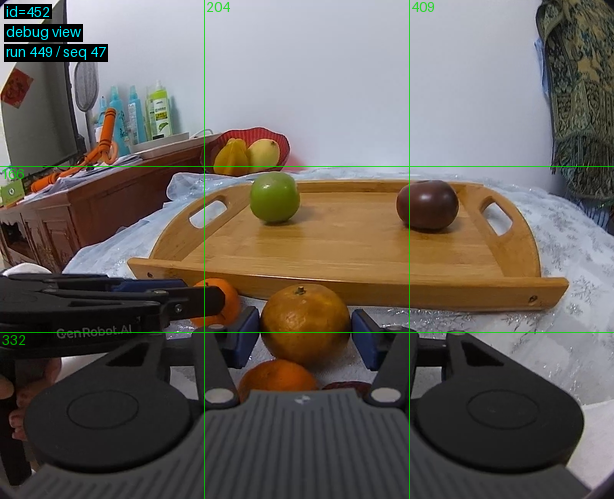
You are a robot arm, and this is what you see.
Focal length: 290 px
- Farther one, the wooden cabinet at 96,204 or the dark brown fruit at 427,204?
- the wooden cabinet
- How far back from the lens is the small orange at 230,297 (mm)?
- 189 mm
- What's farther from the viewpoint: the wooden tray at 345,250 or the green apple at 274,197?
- the green apple
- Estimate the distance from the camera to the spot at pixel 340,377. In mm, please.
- 150 mm
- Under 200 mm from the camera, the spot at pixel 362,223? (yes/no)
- no
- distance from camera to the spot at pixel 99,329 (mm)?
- 89 mm
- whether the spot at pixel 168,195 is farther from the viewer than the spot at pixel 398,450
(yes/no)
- yes
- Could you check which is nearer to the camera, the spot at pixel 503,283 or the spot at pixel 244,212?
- the spot at pixel 503,283
